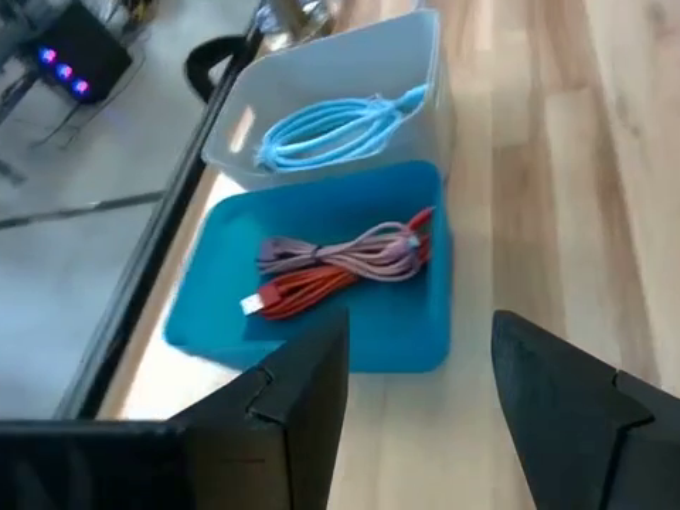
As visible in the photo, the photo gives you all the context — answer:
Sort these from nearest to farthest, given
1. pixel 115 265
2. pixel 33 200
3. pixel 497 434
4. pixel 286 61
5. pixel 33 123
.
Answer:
pixel 497 434 → pixel 286 61 → pixel 115 265 → pixel 33 200 → pixel 33 123

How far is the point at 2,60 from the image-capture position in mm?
3423

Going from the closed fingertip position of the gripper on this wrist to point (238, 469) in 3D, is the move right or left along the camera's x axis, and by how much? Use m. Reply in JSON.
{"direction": "left", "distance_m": 0.030}

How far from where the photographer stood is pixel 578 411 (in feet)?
0.213

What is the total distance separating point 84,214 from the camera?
266.4 centimetres

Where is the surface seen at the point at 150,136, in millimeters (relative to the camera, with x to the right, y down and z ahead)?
(-1149, -724, 2920)

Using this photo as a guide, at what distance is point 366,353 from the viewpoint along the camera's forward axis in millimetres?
275

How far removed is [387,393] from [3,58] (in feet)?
13.708

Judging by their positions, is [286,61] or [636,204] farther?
[286,61]

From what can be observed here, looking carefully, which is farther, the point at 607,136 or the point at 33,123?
the point at 33,123

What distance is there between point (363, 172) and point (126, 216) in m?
2.430

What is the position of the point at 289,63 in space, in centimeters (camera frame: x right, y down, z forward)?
(-4.8, -18.8, 45.7)

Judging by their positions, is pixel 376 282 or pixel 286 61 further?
pixel 286 61

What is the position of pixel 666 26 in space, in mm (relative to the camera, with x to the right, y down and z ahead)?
(283, -199, 371)

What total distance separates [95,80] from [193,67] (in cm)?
350.8

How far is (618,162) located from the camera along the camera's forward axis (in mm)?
318

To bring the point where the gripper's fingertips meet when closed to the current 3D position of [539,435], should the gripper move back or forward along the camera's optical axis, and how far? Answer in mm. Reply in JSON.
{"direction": "back", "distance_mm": 30}

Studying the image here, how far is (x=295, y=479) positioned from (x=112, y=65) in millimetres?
4287

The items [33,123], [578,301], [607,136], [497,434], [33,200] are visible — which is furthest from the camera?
[33,123]

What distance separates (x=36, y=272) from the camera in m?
2.489

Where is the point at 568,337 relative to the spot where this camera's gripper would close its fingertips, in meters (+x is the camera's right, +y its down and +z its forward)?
(0.120, 0.031, 0.160)

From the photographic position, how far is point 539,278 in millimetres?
297

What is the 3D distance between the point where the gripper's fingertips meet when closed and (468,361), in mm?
196

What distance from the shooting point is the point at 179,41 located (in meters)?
3.698

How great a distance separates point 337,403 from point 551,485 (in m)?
0.041

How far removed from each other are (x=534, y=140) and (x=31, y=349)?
2357 mm

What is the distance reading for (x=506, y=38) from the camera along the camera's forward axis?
1.492 ft
